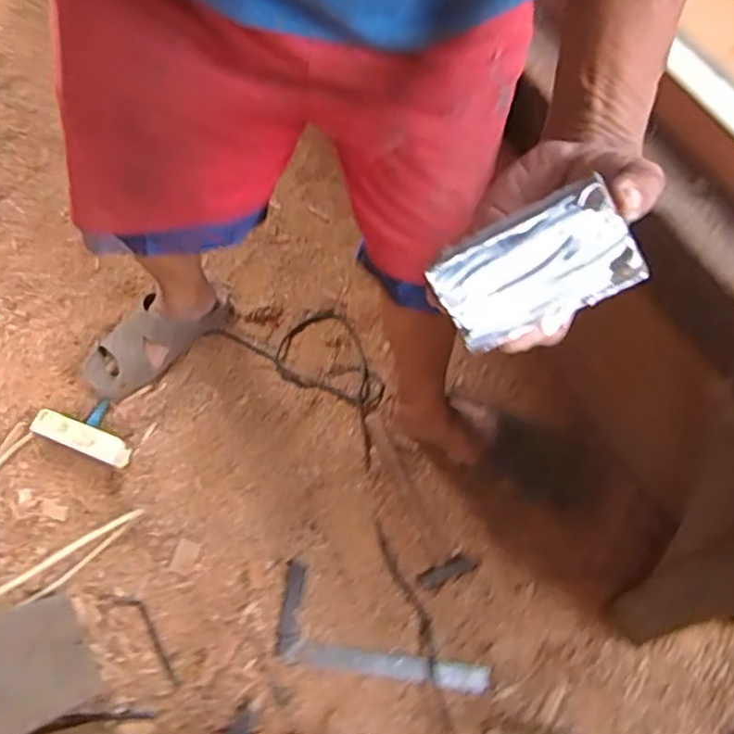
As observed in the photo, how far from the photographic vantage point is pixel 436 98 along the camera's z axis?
57.1cm

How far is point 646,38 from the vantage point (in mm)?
417

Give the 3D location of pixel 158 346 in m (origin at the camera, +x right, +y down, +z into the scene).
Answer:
(-0.339, -0.034, 1.060)

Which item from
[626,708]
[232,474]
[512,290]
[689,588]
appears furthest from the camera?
[232,474]

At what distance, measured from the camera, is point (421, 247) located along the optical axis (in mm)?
675

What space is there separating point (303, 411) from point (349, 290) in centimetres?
24.6

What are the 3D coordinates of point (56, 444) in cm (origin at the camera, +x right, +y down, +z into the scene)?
(-50.1, 12.5, 104.4)

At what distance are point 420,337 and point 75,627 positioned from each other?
619 millimetres

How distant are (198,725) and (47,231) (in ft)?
2.896

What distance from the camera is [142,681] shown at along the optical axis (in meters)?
0.926

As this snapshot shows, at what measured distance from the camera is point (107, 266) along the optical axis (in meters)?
1.170

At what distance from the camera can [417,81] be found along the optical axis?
1.843 ft

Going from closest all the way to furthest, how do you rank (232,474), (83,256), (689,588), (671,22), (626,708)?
(671,22), (689,588), (626,708), (232,474), (83,256)

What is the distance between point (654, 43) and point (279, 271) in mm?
874

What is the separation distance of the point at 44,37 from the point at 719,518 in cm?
157.8

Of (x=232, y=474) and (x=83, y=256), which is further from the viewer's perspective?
(x=83, y=256)

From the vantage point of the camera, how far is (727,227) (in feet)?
1.769

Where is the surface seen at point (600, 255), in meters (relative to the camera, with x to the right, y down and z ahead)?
(0.120, -0.058, 0.352)

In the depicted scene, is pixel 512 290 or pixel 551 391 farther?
pixel 551 391

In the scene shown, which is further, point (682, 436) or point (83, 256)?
point (83, 256)

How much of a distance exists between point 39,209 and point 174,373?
1.543 feet

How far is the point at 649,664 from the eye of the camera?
914 mm

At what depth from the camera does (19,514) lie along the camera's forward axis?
0.984m
